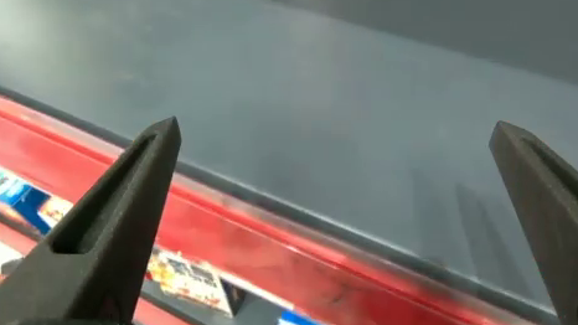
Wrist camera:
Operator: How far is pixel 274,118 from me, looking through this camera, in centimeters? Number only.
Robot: 19.4
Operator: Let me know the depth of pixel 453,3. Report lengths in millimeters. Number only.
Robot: 247
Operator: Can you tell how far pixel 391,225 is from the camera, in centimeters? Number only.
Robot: 16.1
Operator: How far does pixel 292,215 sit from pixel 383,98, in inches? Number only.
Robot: 3.1
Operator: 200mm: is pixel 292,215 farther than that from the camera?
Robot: no
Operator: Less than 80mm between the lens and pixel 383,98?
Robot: no
